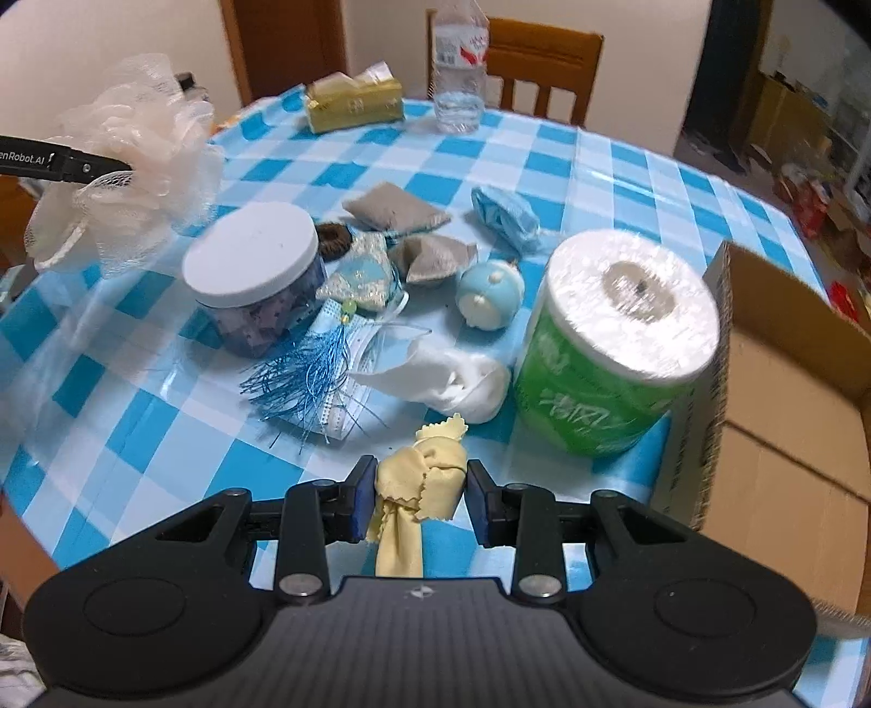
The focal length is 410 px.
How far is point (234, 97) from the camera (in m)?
1.14
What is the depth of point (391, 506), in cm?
13.4
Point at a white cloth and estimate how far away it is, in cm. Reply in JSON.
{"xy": [458, 382], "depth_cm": 22.6}
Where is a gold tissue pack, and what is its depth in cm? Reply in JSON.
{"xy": [354, 104], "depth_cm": 45.3}
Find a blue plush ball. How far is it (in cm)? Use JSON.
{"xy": [490, 292], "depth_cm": 25.0}
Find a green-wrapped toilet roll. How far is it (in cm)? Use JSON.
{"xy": [615, 338], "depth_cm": 15.9}
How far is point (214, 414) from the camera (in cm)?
25.0
